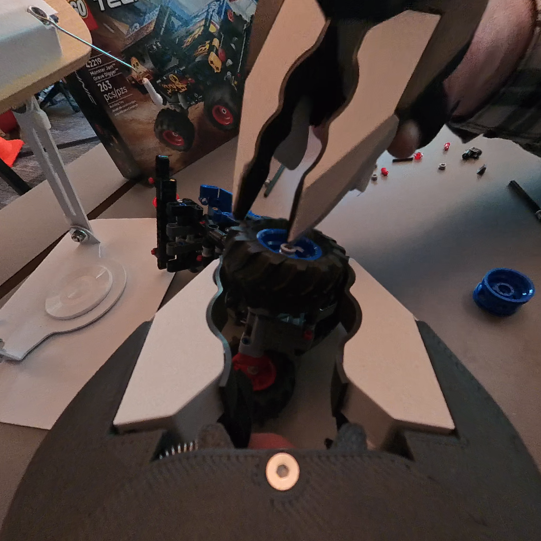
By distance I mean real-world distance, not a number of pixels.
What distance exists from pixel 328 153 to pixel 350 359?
0.265ft

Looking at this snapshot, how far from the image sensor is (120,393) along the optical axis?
67 millimetres

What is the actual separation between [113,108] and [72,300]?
218 millimetres

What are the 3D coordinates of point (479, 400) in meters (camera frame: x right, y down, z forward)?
(0.052, 0.032, 0.061)

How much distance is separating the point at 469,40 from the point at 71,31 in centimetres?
27.9

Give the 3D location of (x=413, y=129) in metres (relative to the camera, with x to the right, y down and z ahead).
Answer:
(0.067, -0.065, 0.125)

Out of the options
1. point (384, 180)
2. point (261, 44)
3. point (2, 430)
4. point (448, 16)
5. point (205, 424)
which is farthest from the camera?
point (384, 180)

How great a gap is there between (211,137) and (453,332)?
1.326 ft

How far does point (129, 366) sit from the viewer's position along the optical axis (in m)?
0.075

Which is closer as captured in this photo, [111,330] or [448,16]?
[448,16]

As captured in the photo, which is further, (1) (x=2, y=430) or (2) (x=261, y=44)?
(1) (x=2, y=430)

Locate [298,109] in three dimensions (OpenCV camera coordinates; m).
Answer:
(0.015, -0.081, 0.140)

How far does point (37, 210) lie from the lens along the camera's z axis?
1.312ft

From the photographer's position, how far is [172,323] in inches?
3.56

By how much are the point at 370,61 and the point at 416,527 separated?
0.145 meters

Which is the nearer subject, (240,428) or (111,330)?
(240,428)

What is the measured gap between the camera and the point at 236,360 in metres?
0.142

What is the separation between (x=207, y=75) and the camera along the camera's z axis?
0.376 meters

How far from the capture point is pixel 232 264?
108mm

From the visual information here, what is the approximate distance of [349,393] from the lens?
66mm

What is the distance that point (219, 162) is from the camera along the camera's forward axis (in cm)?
40.3

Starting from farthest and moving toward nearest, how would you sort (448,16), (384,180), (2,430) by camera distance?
(384,180) → (2,430) → (448,16)
